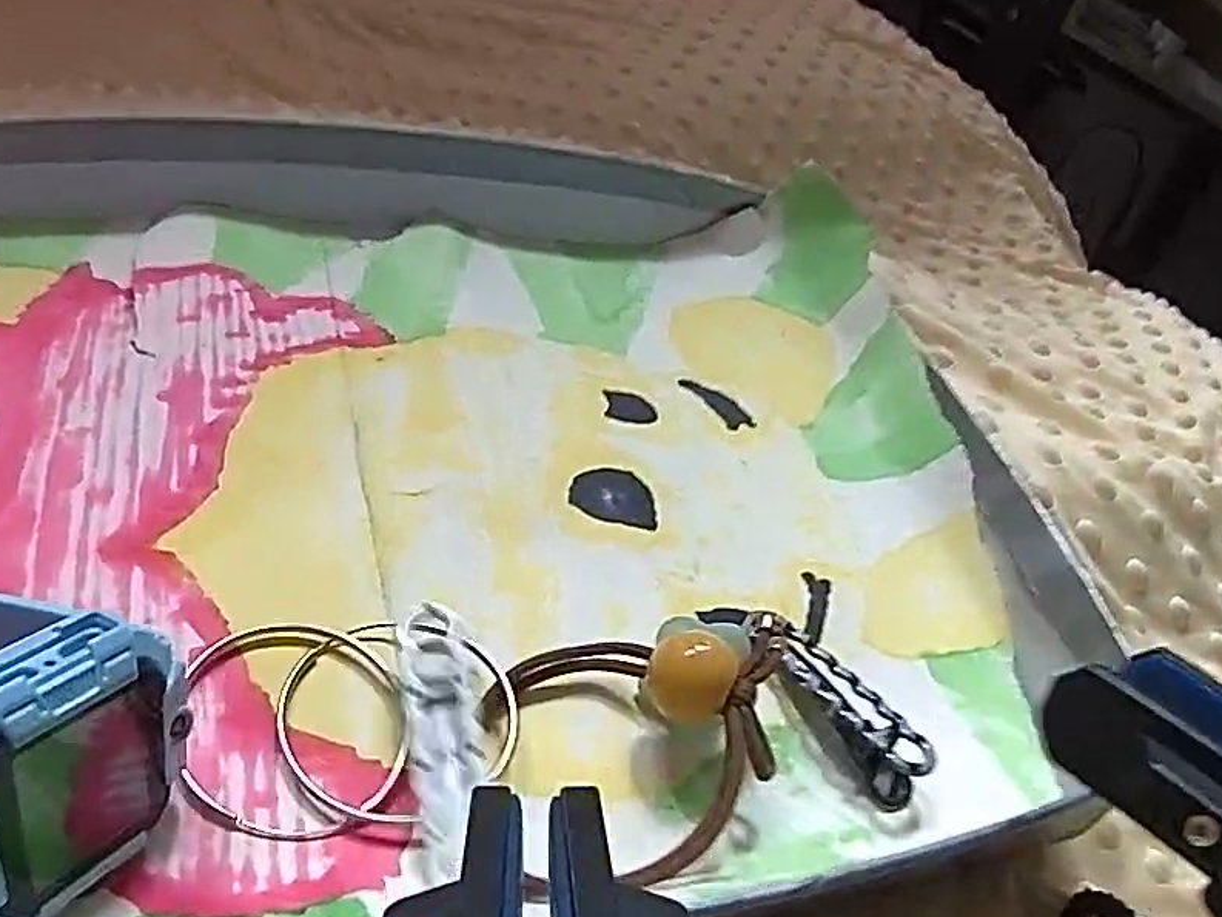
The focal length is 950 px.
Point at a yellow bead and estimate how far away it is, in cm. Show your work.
Location: (695, 668)
Endpoints: (667, 721), (710, 630)
Size in pixels = √((710 − 667)² + (721 − 630)²) = 101 px
Physical size ≈ 1.8 cm
Depth = focal length × physical size / size in pixels = 950 × 1.8 / 101 = 16.9 cm
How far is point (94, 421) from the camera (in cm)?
20.3
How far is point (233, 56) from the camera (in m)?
0.476
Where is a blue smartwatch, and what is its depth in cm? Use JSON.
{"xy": [26, 771], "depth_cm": 11.0}
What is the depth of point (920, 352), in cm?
26.2
